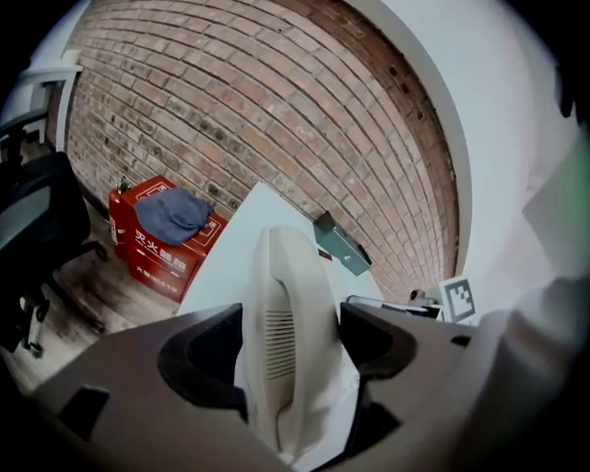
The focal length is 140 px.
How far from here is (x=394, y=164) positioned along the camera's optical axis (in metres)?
0.446

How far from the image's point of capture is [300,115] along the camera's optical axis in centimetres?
35.1

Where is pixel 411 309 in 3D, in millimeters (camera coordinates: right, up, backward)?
(147, -93, -134)

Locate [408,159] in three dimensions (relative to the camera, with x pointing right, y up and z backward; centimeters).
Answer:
(45.9, 31.3, -43.0)

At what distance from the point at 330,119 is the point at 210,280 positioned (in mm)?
520

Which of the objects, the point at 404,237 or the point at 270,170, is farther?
the point at 404,237

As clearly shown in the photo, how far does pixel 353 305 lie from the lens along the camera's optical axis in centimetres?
7.7

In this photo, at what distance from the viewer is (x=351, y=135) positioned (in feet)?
1.281

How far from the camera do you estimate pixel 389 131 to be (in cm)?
37.4

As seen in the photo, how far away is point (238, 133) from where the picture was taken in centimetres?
36.7

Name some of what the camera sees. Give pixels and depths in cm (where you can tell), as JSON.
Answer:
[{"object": "blue cloth", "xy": [174, 212], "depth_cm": 34.4}, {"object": "handset", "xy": [285, 313]}]

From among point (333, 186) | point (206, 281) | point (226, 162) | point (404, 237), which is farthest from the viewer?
point (404, 237)

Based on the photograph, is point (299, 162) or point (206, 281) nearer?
point (206, 281)

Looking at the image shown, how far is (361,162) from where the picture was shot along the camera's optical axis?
1.453 ft

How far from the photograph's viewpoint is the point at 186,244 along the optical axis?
1.136ft

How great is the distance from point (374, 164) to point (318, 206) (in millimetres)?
269

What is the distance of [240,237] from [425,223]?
36.33 inches

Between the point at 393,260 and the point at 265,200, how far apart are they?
83.4cm
